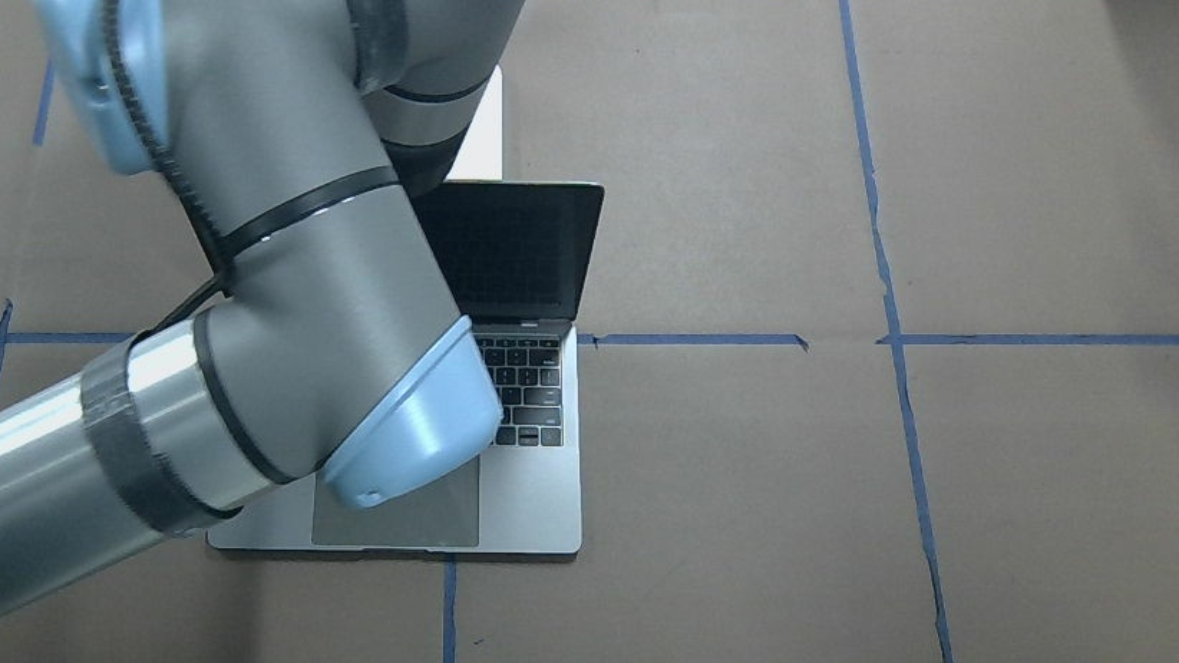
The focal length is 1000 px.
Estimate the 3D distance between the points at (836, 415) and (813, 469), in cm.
5.8
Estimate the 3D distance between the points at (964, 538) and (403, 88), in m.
0.635
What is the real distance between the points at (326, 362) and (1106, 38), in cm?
104.4
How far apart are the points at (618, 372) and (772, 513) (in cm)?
17.8
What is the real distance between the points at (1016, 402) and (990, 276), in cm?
12.9
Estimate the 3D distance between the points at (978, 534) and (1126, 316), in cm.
26.8
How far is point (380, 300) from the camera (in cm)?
35.5
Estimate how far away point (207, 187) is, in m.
0.347
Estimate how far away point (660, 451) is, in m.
0.861
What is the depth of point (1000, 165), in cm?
97.1
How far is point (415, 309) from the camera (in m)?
0.360
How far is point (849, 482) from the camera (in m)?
0.854
